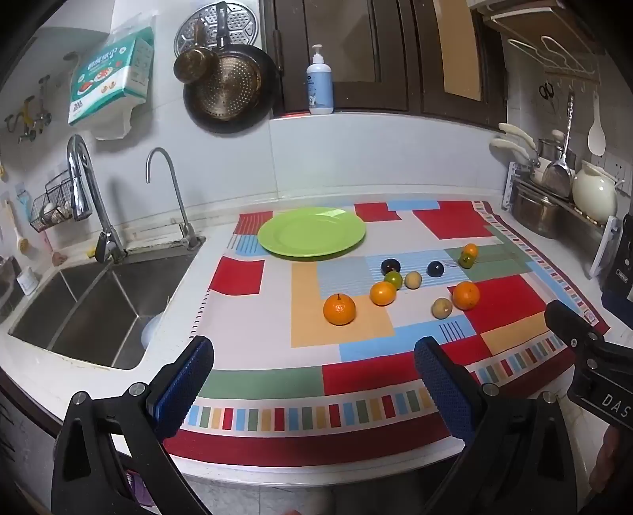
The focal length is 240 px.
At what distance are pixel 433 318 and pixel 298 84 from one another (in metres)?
0.59

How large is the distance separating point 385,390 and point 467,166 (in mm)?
645

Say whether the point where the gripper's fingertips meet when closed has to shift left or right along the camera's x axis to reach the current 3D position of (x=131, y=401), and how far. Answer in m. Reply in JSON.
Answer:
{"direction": "left", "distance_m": 0.059}

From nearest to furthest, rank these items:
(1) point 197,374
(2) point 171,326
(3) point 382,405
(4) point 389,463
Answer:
(1) point 197,374, (4) point 389,463, (3) point 382,405, (2) point 171,326

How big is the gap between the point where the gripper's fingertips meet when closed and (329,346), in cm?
15.1

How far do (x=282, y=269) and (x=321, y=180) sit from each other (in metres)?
0.28

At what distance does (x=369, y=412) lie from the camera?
199 millimetres

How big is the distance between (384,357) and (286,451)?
0.477 feet

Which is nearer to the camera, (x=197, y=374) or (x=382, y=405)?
(x=197, y=374)

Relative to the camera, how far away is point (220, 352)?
268 mm

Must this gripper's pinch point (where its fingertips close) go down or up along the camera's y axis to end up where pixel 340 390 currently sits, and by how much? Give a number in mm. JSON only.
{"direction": "down", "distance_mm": 88}

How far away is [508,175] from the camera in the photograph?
1.717ft

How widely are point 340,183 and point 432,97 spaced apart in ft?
1.25

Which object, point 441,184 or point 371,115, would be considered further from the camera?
point 441,184

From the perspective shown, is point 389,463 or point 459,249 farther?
point 459,249

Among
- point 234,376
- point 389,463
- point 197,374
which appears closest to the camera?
point 197,374

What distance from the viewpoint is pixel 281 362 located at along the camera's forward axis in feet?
0.84

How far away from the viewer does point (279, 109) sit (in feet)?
1.69

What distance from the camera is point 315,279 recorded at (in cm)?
37.6

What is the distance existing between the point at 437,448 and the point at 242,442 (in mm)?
179

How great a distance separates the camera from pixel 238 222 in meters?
0.56

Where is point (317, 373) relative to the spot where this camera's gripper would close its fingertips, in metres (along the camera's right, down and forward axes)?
(0.004, 0.076, 0.111)

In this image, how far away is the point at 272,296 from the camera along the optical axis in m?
0.35

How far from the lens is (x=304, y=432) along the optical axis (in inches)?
7.38

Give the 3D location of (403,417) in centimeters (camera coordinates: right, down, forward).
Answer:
(8.5, 14.1, 18.8)

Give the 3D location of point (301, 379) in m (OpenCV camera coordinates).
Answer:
(-0.013, 0.116, 0.237)

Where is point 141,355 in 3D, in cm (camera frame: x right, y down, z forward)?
(-44.9, 22.6, 48.4)
